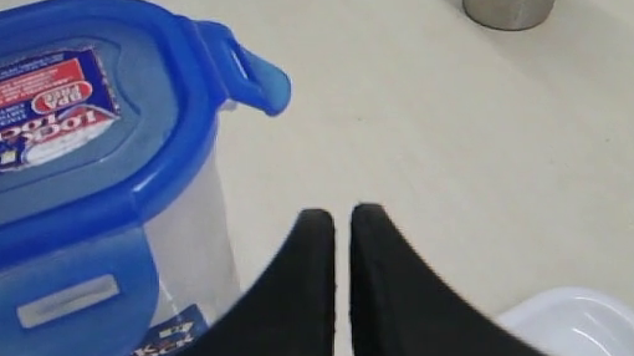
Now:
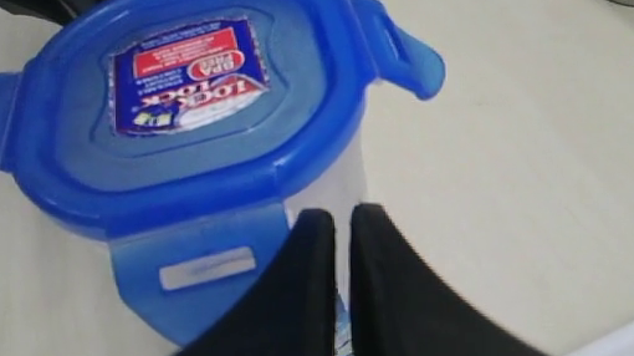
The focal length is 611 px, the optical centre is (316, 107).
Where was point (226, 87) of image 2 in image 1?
[75, 119]
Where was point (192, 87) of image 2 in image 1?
[37, 122]
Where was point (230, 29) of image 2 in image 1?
[75, 60]
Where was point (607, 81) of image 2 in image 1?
[475, 99]
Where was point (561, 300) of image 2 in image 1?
hidden
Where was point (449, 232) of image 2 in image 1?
hidden
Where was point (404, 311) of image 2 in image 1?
on the gripper
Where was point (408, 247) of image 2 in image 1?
on the gripper
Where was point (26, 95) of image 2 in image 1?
out of view
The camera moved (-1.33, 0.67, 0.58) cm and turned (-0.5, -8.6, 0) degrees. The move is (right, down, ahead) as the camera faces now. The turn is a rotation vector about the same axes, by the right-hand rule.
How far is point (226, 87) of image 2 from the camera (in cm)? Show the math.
In image 1: (75, 119)
Lens distortion: small
Without the rotation = (75, 119) rotated by (0.5, 8.6, 0) degrees = (176, 113)
Disparity in x = 176 - 226 = -50 px
Pixels from centre = 176 - 316 = -140 px
Depth = (focal length × move right - pixels from centre × move ahead) / disparity = (611 × (-1.33) - (-140) × 0.58) / (-50) = (-812.63 - (-81.2)) / (-50) = -731.43 / (-50) = 14.6 cm
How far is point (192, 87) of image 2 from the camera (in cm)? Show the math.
In image 1: (37, 122)
Lens distortion: small
Without the rotation = (37, 122) rotated by (0.5, 8.6, 0) degrees = (141, 116)
Disparity in x = 141 - 192 = -51 px
Pixels from centre = 141 - 316 = -175 px
Depth = (focal length × move right - pixels from centre × move ahead) / disparity = (611 × (-1.33) - (-175) × 0.58) / (-51) = (-812.63 - (-101.5)) / (-51) = -711.13 / (-51) = 13.9 cm
